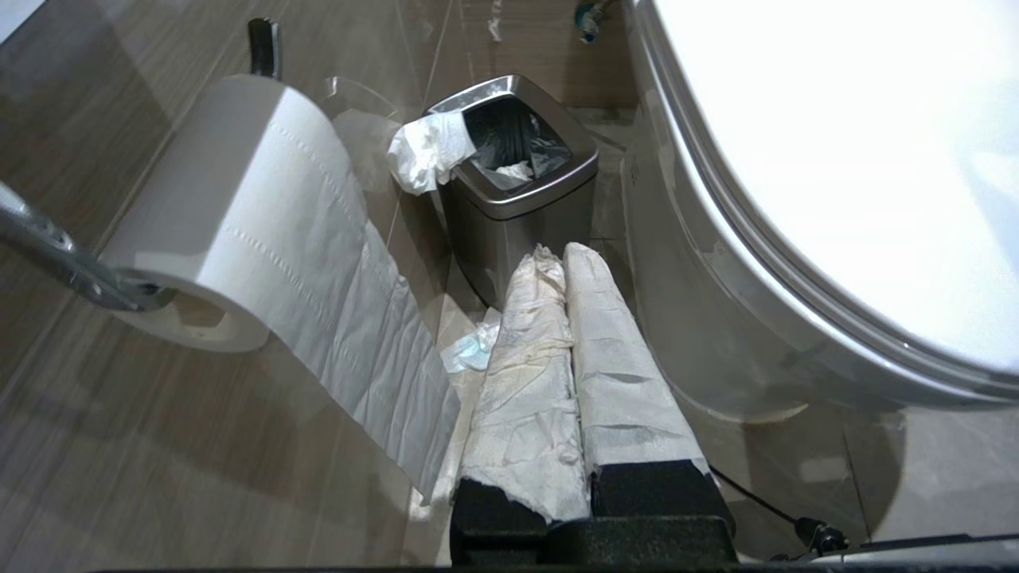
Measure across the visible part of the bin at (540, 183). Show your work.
Real span ≈ 20.9 cm
Endpoints: (443, 206), (596, 171)
Span in the image = √((596 - 443)² + (206 - 171)²) = 157 px
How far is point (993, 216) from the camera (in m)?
0.357
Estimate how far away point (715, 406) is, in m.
0.697
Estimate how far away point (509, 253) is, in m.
0.689
